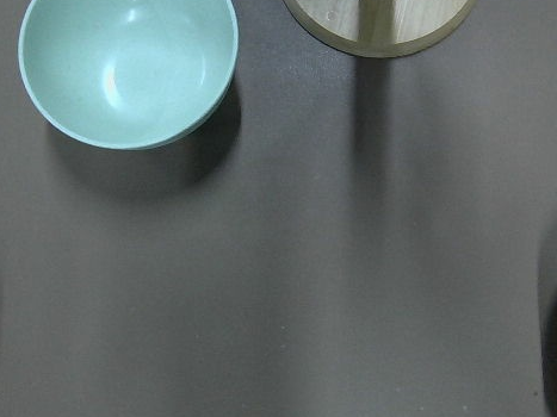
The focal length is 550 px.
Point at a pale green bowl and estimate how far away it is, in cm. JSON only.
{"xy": [128, 39], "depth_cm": 38.3}
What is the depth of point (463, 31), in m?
0.388
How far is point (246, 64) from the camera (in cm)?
38.9
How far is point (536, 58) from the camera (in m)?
0.383
